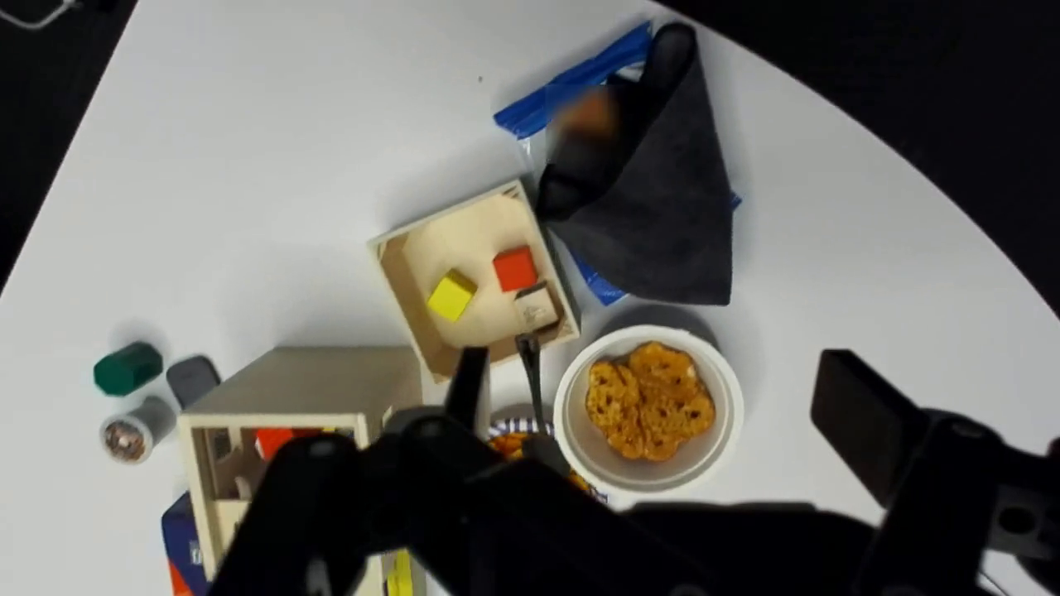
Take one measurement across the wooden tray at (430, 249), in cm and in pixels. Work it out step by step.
Actual size ≈ 14.0 cm
Edge pixels: (444, 209), (508, 358)
Size in pixels = √((508 − 444)² + (358 − 209)²) = 162 px
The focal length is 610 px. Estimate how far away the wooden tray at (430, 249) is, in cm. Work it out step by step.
Distance = focal length × actual size ÷ size in pixels = 610 × 14.0 ÷ 162 = 52.7 cm
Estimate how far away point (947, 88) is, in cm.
113.2
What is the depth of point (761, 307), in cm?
52.8
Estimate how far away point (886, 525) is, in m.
0.08
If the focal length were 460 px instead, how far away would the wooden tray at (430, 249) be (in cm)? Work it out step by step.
Distance = focal length × actual size ÷ size in pixels = 460 × 14.0 ÷ 162 = 39.8 cm
